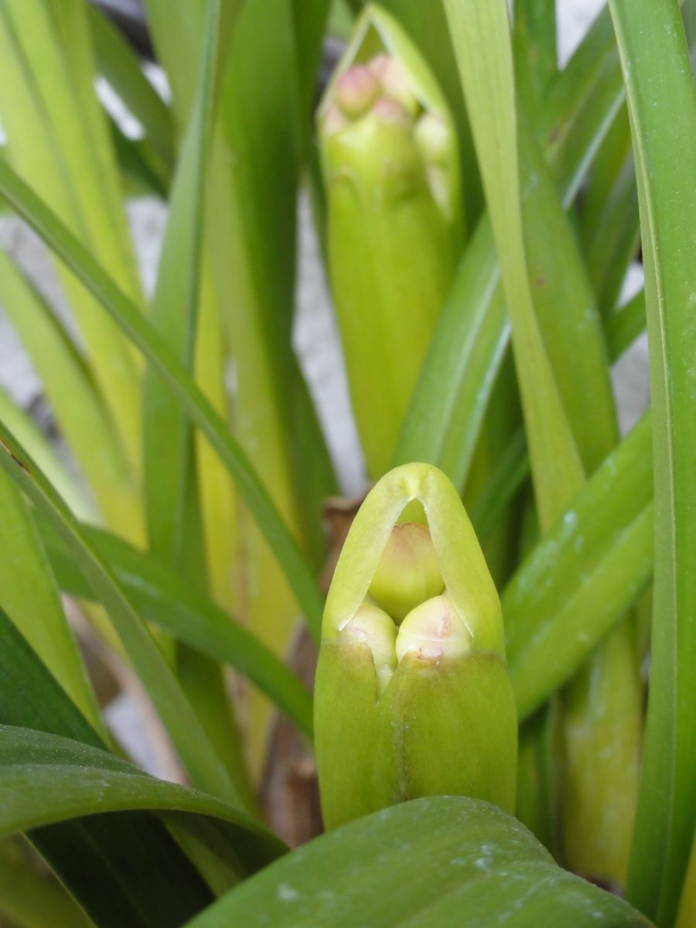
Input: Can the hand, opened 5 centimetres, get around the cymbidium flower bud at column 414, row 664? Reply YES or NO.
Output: YES
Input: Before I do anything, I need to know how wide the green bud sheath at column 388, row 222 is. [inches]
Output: The green bud sheath at column 388, row 222: about 1.1 inches.
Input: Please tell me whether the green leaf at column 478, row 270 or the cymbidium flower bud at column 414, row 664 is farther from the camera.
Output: The green leaf.
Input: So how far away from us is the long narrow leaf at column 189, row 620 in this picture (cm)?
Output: Around 24.2 centimetres.
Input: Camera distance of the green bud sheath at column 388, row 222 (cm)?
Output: The depth is 25.7 centimetres.
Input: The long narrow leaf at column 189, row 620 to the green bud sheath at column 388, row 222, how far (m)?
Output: The distance is about 0.086 metres.
